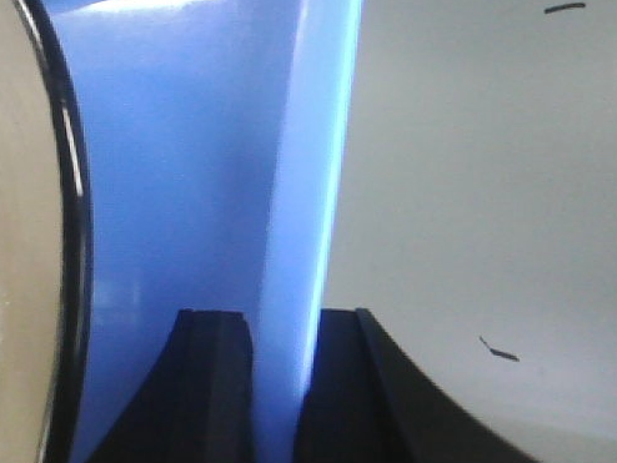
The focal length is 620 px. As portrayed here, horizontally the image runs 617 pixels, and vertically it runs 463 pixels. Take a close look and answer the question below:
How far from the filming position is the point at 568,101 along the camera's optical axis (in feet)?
3.65

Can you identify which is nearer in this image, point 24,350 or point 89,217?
point 89,217

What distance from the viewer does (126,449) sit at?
71 millimetres

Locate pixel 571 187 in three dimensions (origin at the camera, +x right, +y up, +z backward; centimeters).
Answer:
(45.4, 7.7, -110.1)

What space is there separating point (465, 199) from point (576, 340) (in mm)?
307

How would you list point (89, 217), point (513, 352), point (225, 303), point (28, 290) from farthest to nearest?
point (513, 352) → point (225, 303) → point (28, 290) → point (89, 217)

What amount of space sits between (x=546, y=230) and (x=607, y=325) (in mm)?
180

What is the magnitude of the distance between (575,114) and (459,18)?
30.1 cm

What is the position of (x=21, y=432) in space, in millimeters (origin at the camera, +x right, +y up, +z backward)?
(-60, -42, -130)

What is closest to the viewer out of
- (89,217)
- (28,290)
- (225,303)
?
(89,217)

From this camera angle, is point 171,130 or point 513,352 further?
point 513,352

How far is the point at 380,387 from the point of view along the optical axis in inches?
3.36

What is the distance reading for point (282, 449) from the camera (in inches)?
3.35

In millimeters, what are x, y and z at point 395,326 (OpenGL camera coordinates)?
(170, -186, -1245)

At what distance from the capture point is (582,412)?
1069mm

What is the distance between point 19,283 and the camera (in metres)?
0.14

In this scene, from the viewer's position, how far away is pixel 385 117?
4.237 ft

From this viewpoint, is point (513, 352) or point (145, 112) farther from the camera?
point (513, 352)

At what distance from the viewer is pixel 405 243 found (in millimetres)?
1250

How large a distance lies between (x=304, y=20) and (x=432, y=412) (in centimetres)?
7.0

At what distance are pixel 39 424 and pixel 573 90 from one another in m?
1.15

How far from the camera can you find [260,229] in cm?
17.9

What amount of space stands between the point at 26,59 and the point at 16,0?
0.036 feet
